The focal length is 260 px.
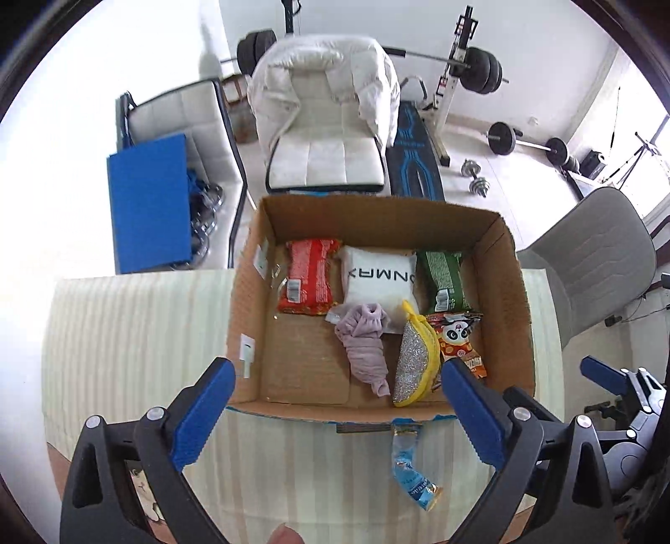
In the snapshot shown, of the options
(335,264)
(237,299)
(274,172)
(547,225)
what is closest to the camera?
(237,299)

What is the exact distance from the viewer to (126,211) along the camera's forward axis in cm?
64.8

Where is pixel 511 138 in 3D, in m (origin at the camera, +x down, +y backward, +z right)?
(-1.112, -1.391, 1.307)

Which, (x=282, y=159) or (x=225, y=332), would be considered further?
(x=282, y=159)

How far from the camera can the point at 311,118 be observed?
0.99 metres

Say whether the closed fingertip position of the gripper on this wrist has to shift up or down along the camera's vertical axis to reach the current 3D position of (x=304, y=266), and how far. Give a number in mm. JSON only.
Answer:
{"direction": "up", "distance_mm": 60}

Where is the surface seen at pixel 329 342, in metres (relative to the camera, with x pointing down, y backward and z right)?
(0.089, -0.370, -0.016)

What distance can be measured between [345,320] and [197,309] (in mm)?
260

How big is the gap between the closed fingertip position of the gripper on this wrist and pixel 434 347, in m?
0.23

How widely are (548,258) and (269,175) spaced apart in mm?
1176

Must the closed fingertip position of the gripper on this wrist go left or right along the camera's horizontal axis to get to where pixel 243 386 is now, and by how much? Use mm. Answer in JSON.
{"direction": "left", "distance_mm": 125}

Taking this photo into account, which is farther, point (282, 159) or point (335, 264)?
point (282, 159)

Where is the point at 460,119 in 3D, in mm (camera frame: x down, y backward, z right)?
(-1410, -1675, 1032)

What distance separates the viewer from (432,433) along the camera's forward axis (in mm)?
331

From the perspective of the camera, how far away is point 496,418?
0.07 meters

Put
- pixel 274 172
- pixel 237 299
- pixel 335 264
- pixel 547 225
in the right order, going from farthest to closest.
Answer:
pixel 547 225 → pixel 274 172 → pixel 335 264 → pixel 237 299

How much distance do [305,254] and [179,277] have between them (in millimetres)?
252

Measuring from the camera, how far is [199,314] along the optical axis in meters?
0.39

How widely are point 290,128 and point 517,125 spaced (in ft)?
6.78

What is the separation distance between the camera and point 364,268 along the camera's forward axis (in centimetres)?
38.9

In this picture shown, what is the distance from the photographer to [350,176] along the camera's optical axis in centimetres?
90.8

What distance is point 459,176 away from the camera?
150.4 centimetres

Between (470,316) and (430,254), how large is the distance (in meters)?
0.12

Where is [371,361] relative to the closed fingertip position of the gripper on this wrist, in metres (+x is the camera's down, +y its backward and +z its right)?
(0.073, -0.207, 0.043)

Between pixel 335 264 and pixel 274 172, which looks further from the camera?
pixel 274 172

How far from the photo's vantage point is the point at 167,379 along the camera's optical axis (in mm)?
342

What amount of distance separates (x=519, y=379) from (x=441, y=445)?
0.16 metres
